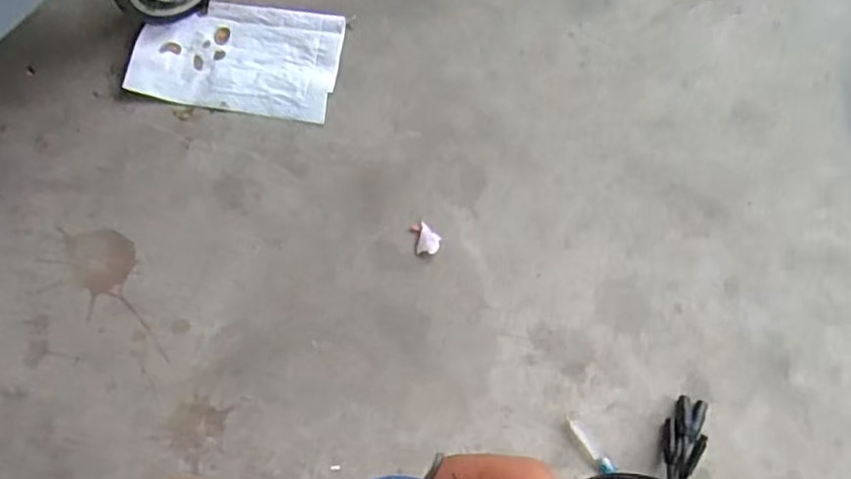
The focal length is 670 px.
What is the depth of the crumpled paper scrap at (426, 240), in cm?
54.7
